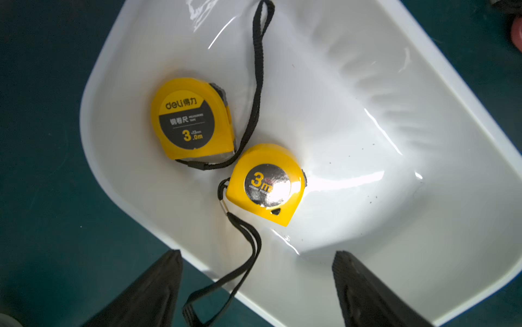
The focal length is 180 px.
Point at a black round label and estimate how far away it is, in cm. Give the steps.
Pixel: (267, 181)
Endpoints: (245, 192), (289, 178)
Size in pixels = sqrt((289 - 245)^2 + (192 - 178)^2) = 46 px
Physical size ≈ 3.5 cm
Depth = focal length * physical size / size in pixels = 180 * 3.5 / 46 = 13.7 cm
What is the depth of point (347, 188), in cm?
16.3
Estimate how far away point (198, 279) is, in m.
0.204
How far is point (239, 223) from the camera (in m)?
0.161
